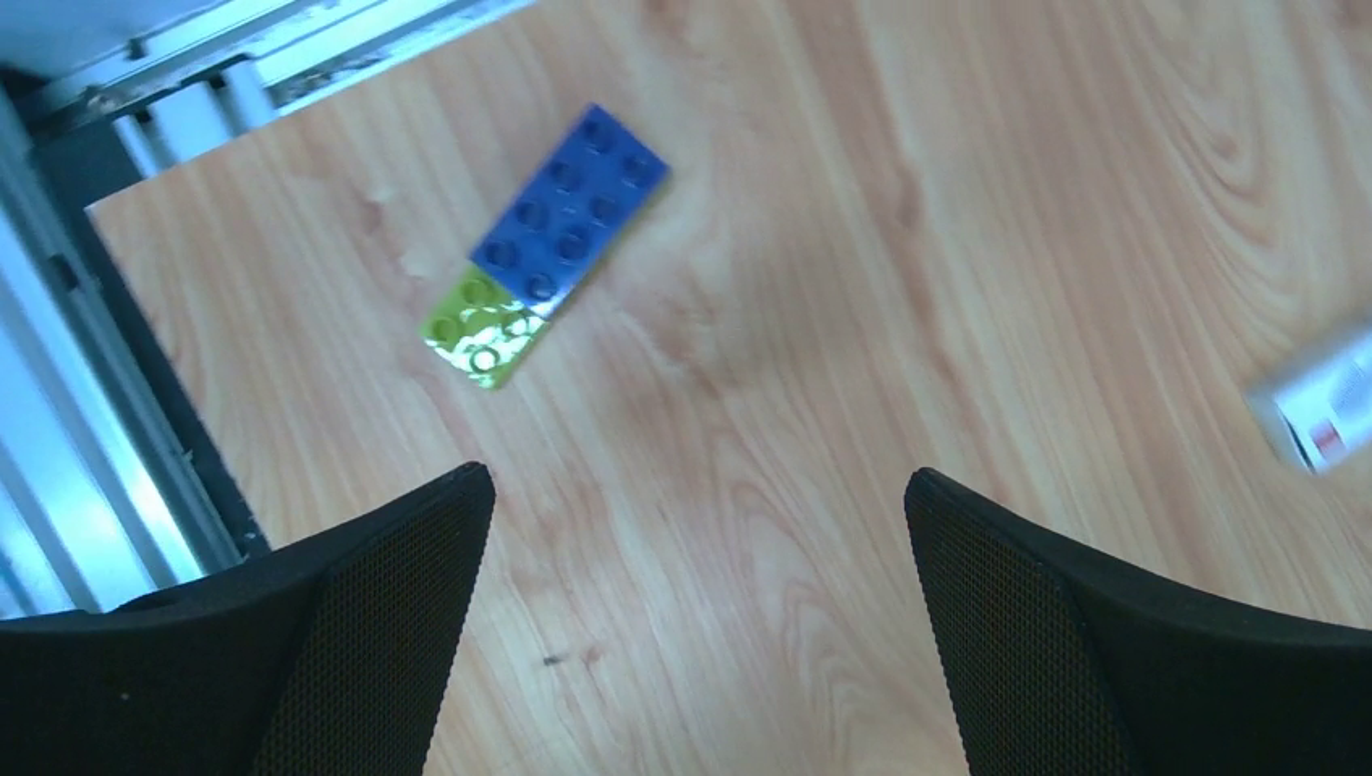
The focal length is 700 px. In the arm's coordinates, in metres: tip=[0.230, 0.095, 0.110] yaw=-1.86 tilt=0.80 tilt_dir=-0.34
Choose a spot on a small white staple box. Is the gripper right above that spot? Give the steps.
Small white staple box: pixel (1312, 403)
Spot straight below the gripper: (683, 424)
Error right in the image ≈ 0.217 m
Error up in the image ≈ 0.013 m
Image right, in the arm's axes = (cos(yaw), sin(yaw)) = (cos(-1.86), sin(-1.86)) = (-0.285, -0.958)
Image up, in the arm's axes = (-sin(yaw), cos(yaw)) = (0.958, -0.285)
Move = error right * image right + error up * image up = 0.217 * (-0.285, -0.958) + 0.013 * (0.958, -0.285) = (-0.049, -0.212) m
New position = tip + move = (0.230, 0.095) + (-0.049, -0.212) = (0.181, -0.117) m
Length of the move = sqrt((-0.049)^2 + (-0.212)^2) = 0.218 m
Lined up (within 0.02 m)? 0.218 >= 0.02, so no
